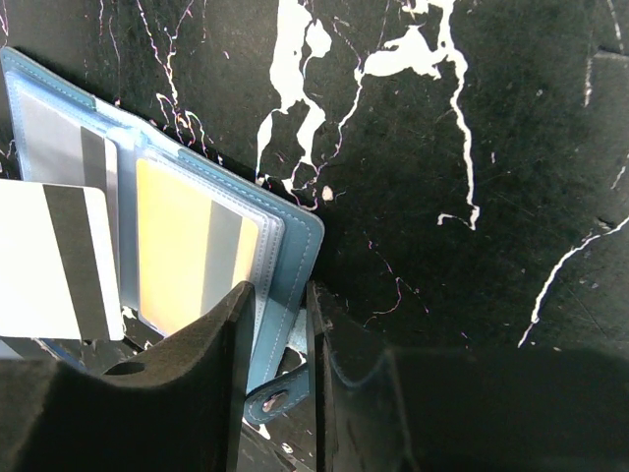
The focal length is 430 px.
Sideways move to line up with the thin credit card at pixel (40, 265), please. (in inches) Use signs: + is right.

-3.6

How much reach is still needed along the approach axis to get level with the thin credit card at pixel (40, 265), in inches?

0.6

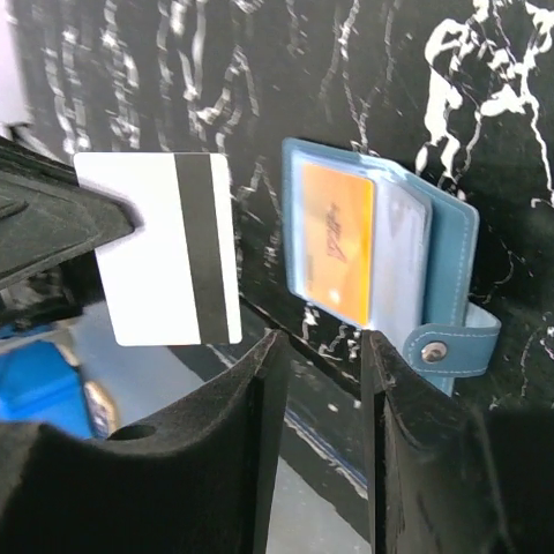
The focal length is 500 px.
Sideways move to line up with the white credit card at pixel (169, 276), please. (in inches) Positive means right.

-2.5

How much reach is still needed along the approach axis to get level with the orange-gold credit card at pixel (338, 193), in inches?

5.0

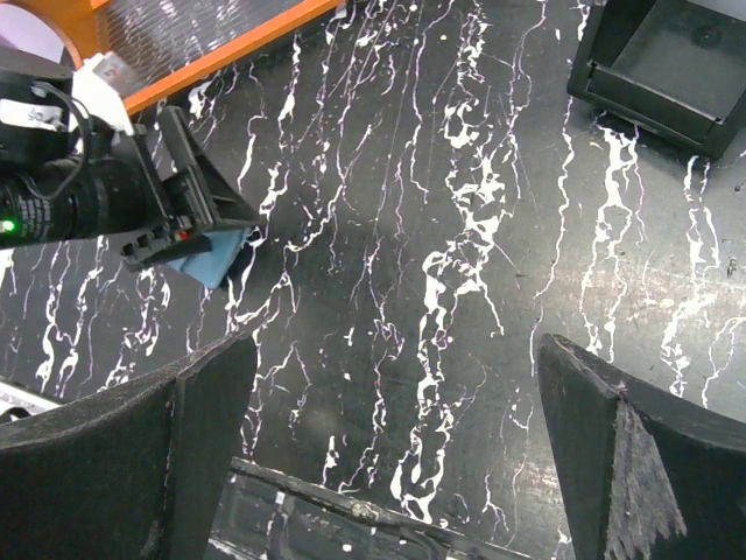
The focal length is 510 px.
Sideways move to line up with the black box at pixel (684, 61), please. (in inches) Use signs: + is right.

8.3

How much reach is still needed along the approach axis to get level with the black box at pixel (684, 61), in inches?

11.3

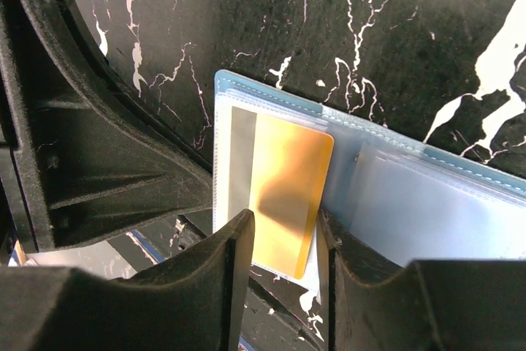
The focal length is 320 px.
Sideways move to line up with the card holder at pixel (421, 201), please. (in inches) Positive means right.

2.2

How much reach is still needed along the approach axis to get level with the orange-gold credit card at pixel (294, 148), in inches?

0.7

